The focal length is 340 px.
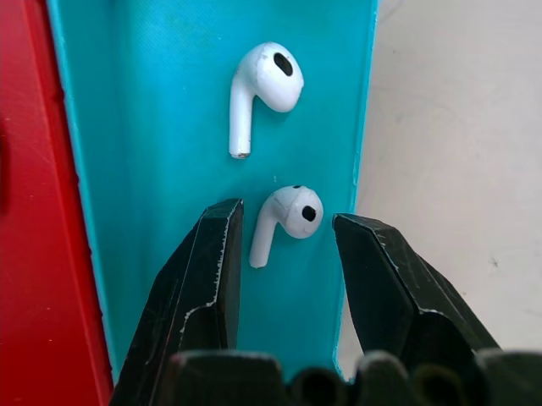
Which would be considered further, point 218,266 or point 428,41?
point 428,41

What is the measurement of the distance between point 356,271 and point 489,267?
8.2 cm

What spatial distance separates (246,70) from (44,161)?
0.182ft

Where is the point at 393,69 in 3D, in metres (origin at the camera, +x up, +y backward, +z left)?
(0.041, -0.102, -0.039)

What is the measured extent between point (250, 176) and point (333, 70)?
0.129 ft

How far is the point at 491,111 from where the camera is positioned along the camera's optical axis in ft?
0.374

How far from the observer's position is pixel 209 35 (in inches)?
3.53

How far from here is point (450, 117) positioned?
111mm

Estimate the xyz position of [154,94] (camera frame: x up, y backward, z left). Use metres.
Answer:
(0.030, -0.093, 0.031)

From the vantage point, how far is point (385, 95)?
0.342ft

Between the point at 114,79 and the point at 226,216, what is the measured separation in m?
0.044

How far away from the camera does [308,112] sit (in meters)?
0.099

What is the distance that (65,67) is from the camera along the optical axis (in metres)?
0.064

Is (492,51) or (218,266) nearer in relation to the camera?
(218,266)

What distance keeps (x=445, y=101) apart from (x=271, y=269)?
0.262 feet

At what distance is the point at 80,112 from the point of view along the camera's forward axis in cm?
6.7

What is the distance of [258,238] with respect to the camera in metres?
0.103

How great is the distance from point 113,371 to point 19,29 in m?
0.084

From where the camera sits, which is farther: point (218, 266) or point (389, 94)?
point (389, 94)

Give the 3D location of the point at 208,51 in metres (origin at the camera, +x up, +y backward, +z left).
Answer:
(0.042, -0.092, 0.016)

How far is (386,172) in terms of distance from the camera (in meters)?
0.112
